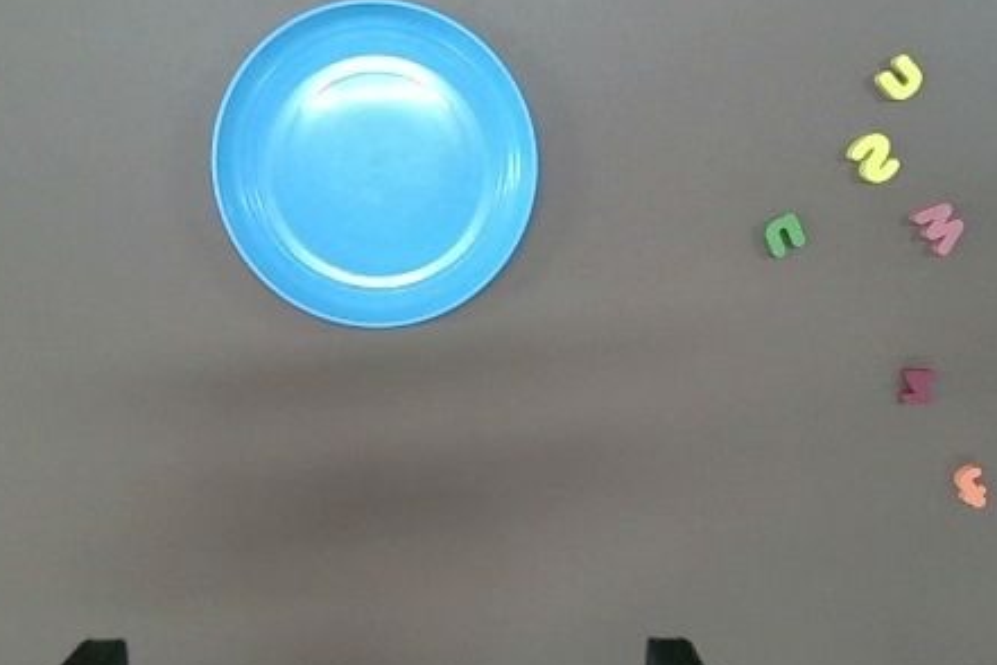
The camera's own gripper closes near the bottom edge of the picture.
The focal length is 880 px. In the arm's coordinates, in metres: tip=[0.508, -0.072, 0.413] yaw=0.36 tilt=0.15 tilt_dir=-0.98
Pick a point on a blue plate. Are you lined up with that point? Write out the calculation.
Blue plate: pixel (376, 157)
Spot straight below the gripper: (406, 277)
Offset right in the image ≈ -0.016 m
Offset up in the image ≈ 0.076 m
Image right, in the arm's axes = (cos(yaw), sin(yaw)) = (cos(0.36), sin(0.36)) = (0.936, 0.352)
Image up, in the arm's axes = (-sin(yaw), cos(yaw)) = (-0.352, 0.936)
Move = offset right × image right + offset up × image up = -0.016 × (0.936, 0.352) + 0.076 × (-0.352, 0.936) = (-0.042, 0.066) m
Target = tip + move = (0.508, -0.072) + (-0.042, 0.066) = (0.466, -0.006) m
Length of the move = √((-0.042)² + 0.066²) = 0.078 m
Lined up (within 0.02 m)? 0.078 ≥ 0.02, so no
